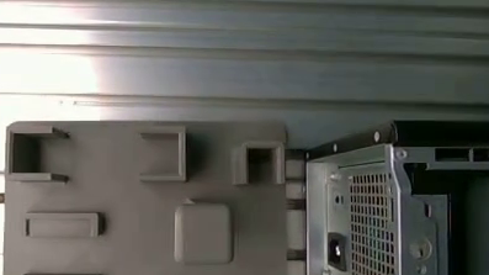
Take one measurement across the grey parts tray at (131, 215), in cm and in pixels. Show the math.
Actual span ~ 21.8 cm
Opposite edges: (4, 255), (286, 255)
Apparent span = 286 - 4 = 282 px
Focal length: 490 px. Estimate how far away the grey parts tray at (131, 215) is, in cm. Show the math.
Distance = focal length * actual span / apparent span = 490 * 21.8 / 282 = 37.9 cm
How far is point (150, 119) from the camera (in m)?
0.388
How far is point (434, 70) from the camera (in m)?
0.395
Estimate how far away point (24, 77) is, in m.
0.389
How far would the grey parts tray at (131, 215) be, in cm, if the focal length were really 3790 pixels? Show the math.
Distance = focal length * actual span / apparent span = 3790 * 21.8 / 282 = 293.0 cm
